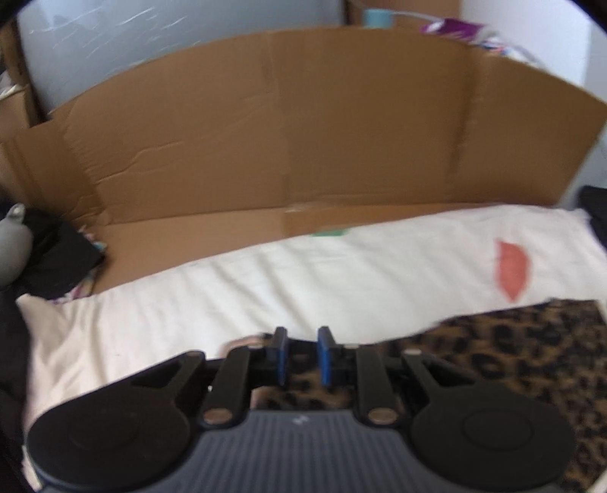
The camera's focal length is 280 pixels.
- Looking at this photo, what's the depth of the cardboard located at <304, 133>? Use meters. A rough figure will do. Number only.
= 0.28
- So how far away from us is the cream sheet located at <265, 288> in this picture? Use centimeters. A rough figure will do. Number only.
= 26
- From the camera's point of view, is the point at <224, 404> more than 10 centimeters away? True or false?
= False
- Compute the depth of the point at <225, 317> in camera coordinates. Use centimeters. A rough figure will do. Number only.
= 25
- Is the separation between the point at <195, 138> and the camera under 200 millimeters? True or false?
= False
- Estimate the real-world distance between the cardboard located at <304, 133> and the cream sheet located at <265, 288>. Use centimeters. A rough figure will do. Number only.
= 17
